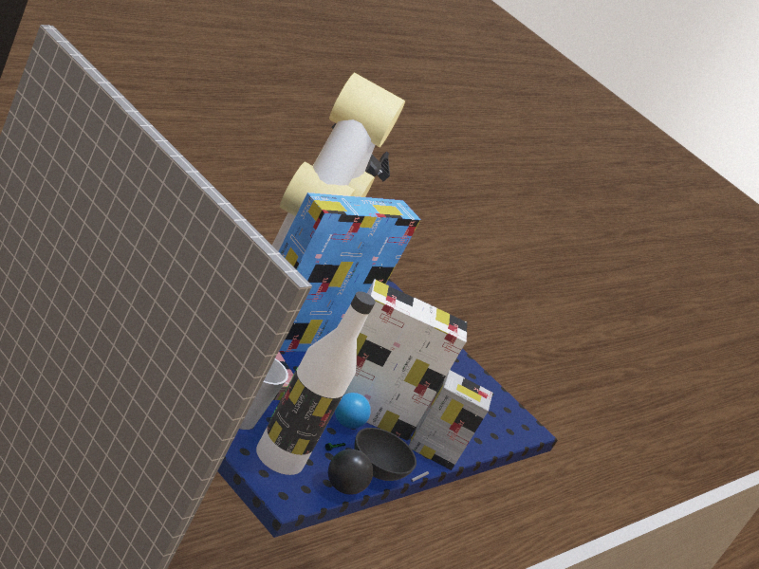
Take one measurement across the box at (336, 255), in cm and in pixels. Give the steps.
True size ≈ 29.4 cm
Opposite edges: (285, 351), (368, 197)
Size in the image = √((368 - 285)² + (351 - 197)²) = 175 px
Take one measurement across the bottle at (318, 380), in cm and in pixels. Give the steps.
True size ≈ 7.4 cm
Opposite edges: (297, 369), (343, 394)
Size in the image = √((343 - 297)² + (394 - 369)²) = 52 px
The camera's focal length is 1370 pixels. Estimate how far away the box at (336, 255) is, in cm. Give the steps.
Depth = focal length · true size / size in the image = 1370 · 29.4 / 175 = 230.2 cm
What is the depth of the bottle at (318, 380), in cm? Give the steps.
Depth = focal length · true size / size in the image = 1370 · 7.4 / 52 = 195.0 cm
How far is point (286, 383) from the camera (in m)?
2.138
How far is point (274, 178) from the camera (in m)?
4.375
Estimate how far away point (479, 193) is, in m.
5.039
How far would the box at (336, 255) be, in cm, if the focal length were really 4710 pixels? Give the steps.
Depth = focal length · true size / size in the image = 4710 · 29.4 / 175 = 791.3 cm
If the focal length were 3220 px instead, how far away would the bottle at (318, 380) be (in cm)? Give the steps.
Depth = focal length · true size / size in the image = 3220 · 7.4 / 52 = 458.2 cm
